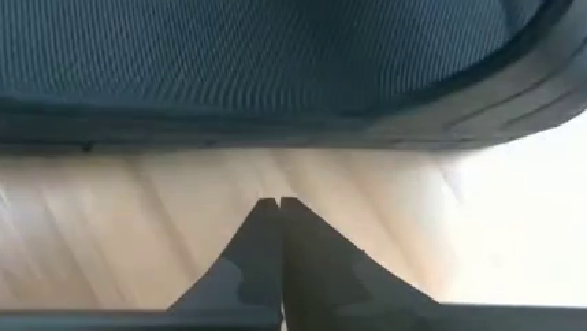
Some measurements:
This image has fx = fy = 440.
**Question:** Give me the depth of the surface at (148, 182). A rough figure will do.
**Answer:** About 109 mm from the camera.

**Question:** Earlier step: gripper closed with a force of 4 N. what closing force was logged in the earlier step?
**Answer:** The logged closing force was 4 N.

**Question:** From the viewpoint of this shot, is the light wooden table at (10, 229) under 230 mm away?
**Answer:** yes

**Question:** Please report the distance between the lens and the surface at (118, 220). A rough figure will do.
**Answer:** I'd say 104 mm.

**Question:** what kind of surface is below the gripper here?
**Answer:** It's a pale surface that looks like wood, with diagonal lines running across it.

**Question:** Work out how far the surface at (490, 246) is from the camera's viewpoint. A rough figure will do.
**Answer:** 162 mm.

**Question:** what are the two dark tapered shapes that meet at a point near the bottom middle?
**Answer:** They look like the gripper's own two fingers, with their tips nearly touching.

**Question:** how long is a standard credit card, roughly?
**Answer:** About 85.6 mm

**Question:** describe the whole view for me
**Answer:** A dark blue-grey object with a finely ribbed face and a rounded corner fills the top of the frame. Below it is a pale, wood-look surface that's washed out by bright light on the right. Two dark gripper fingers come up from the bottom edge, and the image is a bit blurry.

